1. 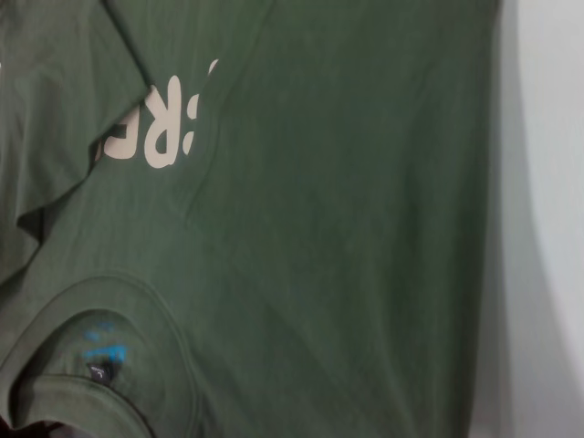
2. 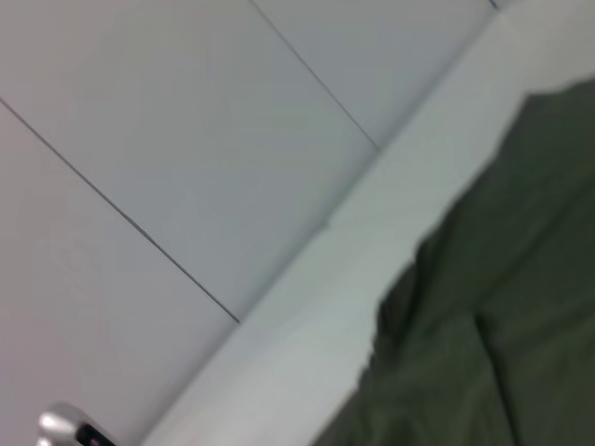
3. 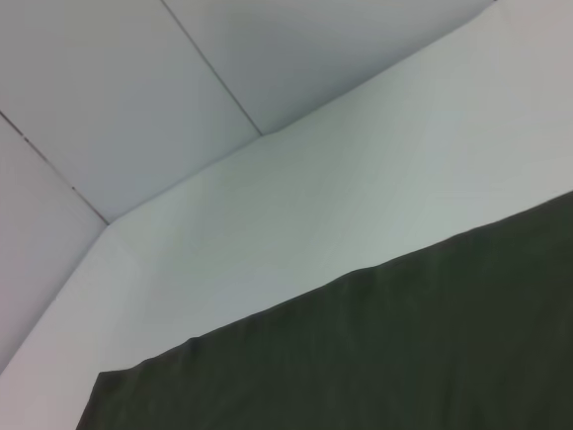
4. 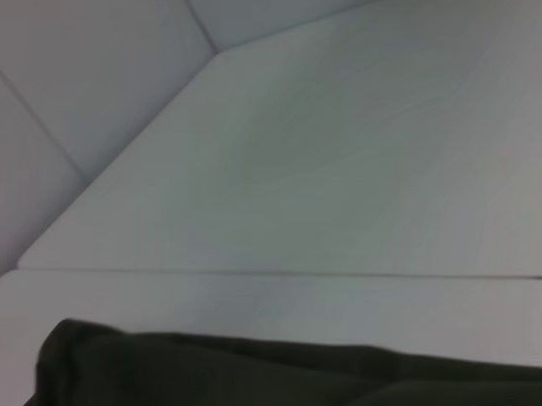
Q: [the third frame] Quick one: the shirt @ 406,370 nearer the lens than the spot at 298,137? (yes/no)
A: yes
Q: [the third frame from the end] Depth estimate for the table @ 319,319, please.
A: Roughly 769 mm.
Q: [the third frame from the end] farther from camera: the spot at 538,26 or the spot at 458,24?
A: the spot at 458,24
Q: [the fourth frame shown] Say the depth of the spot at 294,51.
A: Somewhere near 958 mm.
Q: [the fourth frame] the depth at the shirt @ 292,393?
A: Looks like 406 mm.
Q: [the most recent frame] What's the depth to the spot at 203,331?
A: 508 mm or so.
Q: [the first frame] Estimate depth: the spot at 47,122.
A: It's roughly 393 mm from the lens.
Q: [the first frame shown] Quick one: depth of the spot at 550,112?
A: About 183 mm from the camera.
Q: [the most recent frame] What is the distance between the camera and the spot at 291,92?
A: Somewhere near 833 mm.
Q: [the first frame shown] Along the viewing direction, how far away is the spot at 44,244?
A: The spot at 44,244 sits about 419 mm away.
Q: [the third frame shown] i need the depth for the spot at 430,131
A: 624 mm from the camera.
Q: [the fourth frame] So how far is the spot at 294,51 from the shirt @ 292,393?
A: 663 mm or so.
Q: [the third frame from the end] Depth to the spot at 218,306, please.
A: It's 981 mm away.
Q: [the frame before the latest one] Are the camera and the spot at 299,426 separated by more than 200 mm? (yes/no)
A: yes
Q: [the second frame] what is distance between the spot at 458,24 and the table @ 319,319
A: approx 692 mm
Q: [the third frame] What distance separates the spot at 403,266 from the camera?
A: The camera is 470 mm from the spot at 403,266.
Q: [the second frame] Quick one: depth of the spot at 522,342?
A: About 464 mm.
